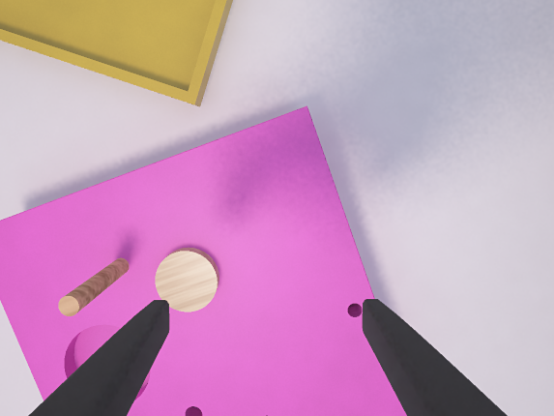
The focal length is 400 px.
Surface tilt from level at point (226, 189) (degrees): 0°
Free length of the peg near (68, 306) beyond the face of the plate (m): 0.054 m
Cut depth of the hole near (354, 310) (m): 0.014 m
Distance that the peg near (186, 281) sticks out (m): 0.007 m
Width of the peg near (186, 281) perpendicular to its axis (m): 0.033 m
